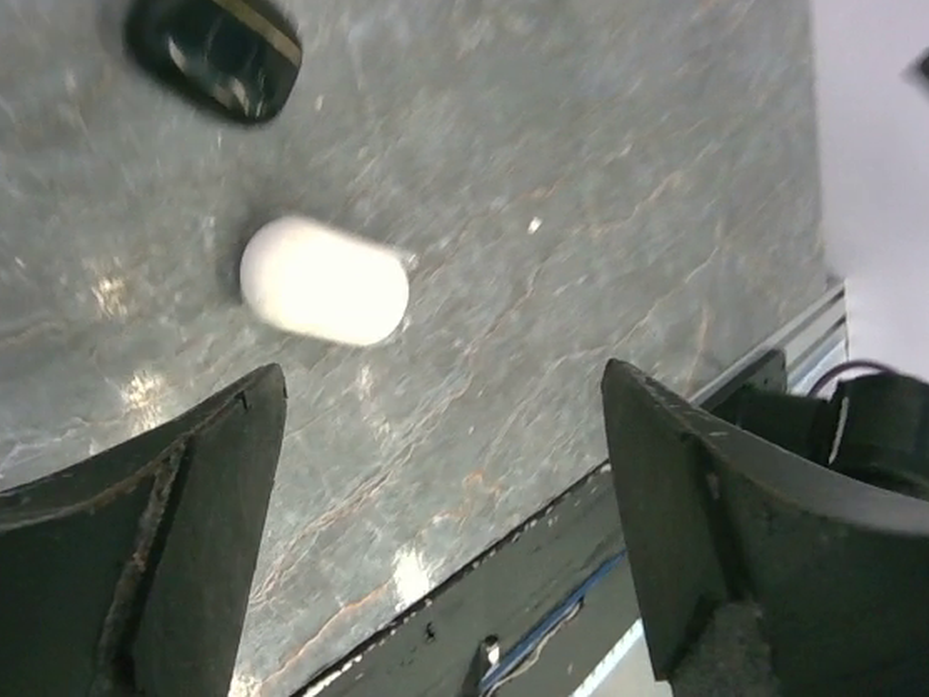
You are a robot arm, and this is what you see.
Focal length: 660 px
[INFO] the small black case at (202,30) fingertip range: 0.131 m.
